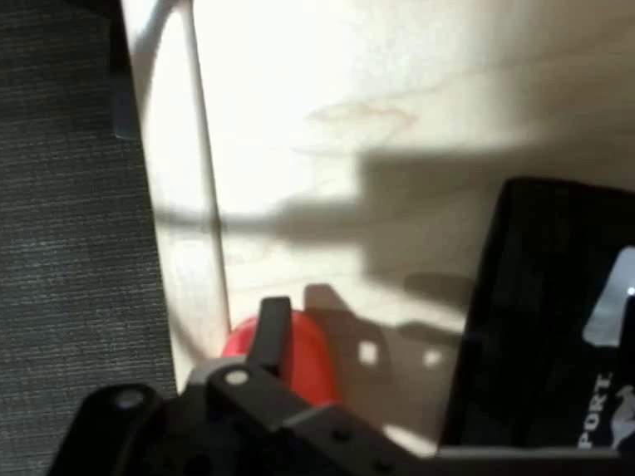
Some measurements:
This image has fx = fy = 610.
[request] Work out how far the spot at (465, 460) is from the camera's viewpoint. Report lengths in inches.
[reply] 3.6 in
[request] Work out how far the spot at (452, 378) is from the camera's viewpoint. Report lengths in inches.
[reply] 7.3 in
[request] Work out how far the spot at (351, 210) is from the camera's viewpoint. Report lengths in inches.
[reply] 7.3 in
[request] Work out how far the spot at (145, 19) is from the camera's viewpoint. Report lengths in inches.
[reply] 7.0 in
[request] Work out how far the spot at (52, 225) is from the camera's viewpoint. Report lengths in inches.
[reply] 35.8 in
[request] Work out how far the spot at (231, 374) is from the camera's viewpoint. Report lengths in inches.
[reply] 4.5 in
